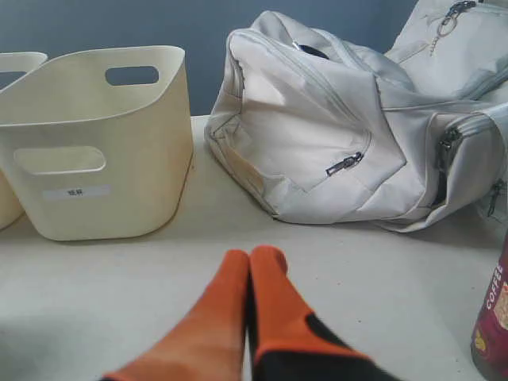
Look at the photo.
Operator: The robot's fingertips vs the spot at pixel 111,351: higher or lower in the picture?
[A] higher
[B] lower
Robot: [A] higher
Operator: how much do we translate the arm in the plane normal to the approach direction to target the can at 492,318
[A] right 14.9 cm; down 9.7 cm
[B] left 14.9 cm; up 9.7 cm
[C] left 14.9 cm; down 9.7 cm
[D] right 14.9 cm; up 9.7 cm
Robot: [A] right 14.9 cm; down 9.7 cm
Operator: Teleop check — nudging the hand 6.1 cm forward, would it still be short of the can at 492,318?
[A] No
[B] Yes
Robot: [B] Yes
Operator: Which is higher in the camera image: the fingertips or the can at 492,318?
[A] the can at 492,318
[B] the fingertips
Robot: [B] the fingertips
